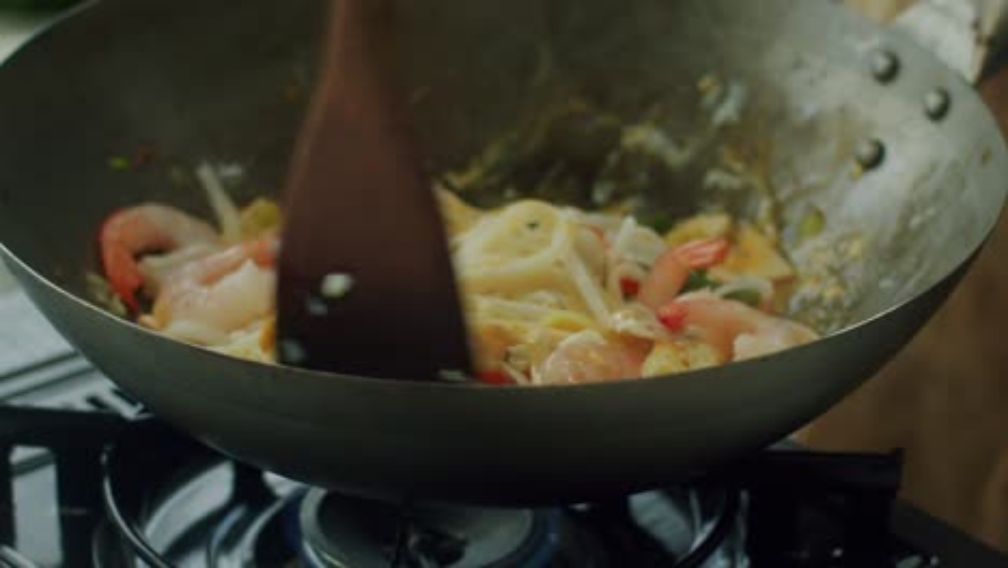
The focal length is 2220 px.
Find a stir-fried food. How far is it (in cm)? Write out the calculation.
Position in the image: (502, 274)
Opposite edges: (108, 267), (813, 332)
Span in pixels = sqrt((813 - 108)**2 + (332 - 267)**2) = 708 px
True span ~ 24.4 cm
Depth = focal length * true span / span in pixels = 2220 * 24.4 / 708 = 76.5 cm
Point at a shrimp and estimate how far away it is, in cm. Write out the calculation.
Position in the image: (739, 328)
Opposite edges: (675, 304), (815, 338)
Span in pixels = sqrt((815 - 675)**2 + (338 - 304)**2) = 144 px
True span ~ 4.7 cm
Depth = focal length * true span / span in pixels = 2220 * 4.7 / 144 = 72.5 cm
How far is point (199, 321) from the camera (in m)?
0.741
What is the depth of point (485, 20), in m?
0.823
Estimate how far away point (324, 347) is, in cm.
62.3
